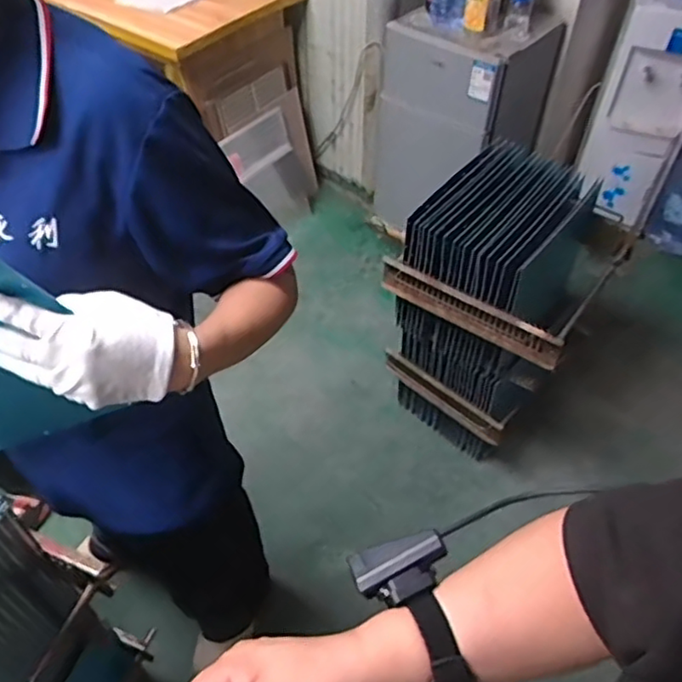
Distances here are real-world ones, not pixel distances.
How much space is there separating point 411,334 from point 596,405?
60.6cm

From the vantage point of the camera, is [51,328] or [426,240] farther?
[426,240]

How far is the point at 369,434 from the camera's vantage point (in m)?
1.630

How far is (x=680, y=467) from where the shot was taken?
1.661 m

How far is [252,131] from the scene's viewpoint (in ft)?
6.660

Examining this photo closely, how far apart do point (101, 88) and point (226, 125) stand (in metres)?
1.521

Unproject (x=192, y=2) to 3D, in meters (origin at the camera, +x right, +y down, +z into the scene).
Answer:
(-0.438, -1.001, 1.842)

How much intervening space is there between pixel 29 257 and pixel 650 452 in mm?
1623

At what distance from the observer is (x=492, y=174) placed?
56.11 inches

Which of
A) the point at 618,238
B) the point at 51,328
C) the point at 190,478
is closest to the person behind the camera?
the point at 51,328

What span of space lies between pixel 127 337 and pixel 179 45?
4.781 feet

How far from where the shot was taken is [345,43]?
2005 mm

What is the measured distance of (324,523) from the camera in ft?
4.886

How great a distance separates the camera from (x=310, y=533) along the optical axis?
1469 millimetres

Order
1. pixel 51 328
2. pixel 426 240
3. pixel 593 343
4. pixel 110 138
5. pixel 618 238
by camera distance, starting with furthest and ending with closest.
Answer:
pixel 593 343, pixel 618 238, pixel 426 240, pixel 110 138, pixel 51 328

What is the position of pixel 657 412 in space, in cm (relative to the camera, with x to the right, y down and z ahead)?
(89.5, 20.3, 176.2)

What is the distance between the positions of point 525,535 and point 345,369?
134.4 centimetres

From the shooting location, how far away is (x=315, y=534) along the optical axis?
147.1 cm

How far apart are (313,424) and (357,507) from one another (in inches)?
10.39

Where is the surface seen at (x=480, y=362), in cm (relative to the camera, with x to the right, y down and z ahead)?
(31.9, 4.9, 142.1)

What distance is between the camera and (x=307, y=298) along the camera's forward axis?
79.82 inches

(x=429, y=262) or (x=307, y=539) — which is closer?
(x=429, y=262)
